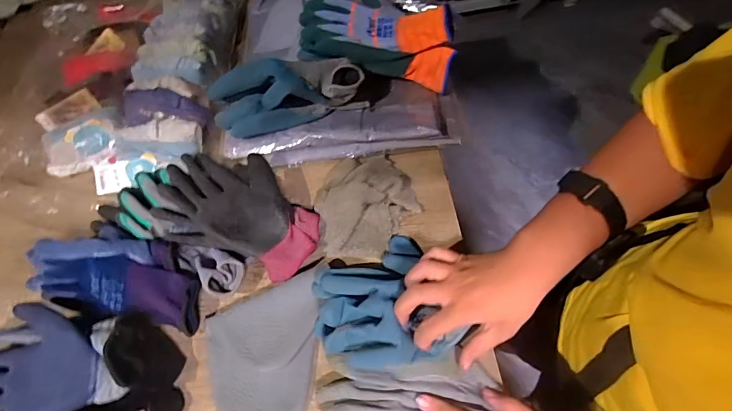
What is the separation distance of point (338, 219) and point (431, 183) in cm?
13.8

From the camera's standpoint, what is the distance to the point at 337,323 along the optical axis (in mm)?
438

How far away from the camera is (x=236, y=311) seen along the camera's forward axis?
1.591ft

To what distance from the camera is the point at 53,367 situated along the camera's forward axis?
1.407 feet

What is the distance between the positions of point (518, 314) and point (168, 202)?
1.429ft

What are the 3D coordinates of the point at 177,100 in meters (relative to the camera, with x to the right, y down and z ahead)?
(-0.280, -0.156, 0.624)

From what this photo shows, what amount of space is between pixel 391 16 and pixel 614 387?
0.552 meters

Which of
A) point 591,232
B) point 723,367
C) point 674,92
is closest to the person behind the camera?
point 723,367

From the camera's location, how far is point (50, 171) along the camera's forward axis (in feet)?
2.033

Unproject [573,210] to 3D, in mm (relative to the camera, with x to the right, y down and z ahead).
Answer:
(202, 5, 409)

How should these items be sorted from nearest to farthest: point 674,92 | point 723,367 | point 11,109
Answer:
point 723,367 → point 674,92 → point 11,109

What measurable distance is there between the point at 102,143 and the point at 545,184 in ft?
5.004

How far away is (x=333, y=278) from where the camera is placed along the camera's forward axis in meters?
0.448

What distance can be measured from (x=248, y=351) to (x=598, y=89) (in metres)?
2.049

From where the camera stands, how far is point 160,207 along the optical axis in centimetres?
54.5

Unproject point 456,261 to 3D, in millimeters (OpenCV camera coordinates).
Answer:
(97, 59, 447)

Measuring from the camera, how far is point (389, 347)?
42.0 cm

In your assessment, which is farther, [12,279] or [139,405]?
[12,279]

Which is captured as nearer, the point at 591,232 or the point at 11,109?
the point at 591,232

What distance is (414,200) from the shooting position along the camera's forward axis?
571 mm

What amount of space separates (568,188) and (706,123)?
12.5 centimetres

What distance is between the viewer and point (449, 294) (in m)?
0.413

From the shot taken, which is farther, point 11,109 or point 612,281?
point 11,109
